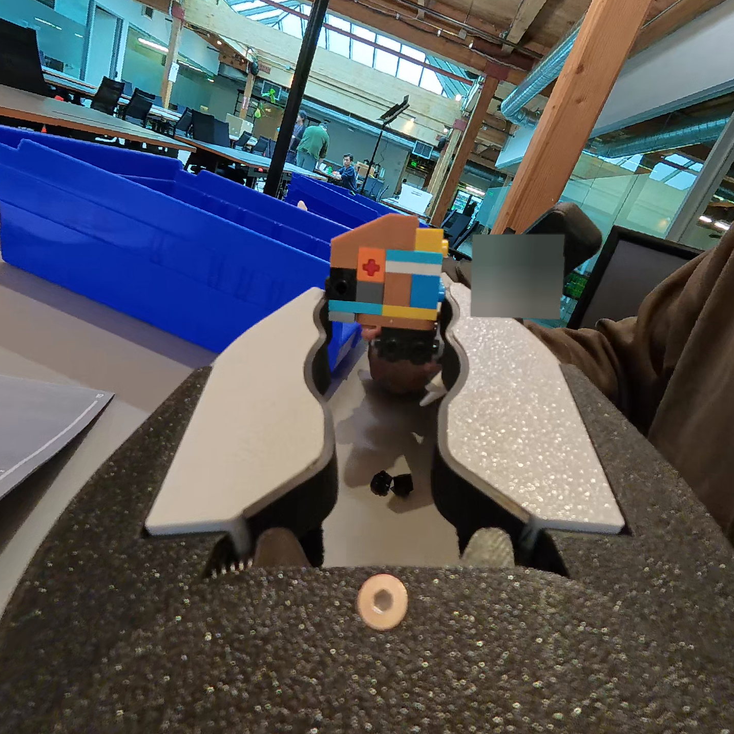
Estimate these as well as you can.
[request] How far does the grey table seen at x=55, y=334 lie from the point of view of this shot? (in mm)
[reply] roughly 278 mm
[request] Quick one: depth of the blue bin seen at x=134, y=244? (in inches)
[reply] roughly 11.9 in
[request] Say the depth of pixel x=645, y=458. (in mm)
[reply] roughly 72 mm
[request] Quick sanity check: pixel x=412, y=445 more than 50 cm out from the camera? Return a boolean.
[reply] false
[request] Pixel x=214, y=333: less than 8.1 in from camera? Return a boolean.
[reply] false
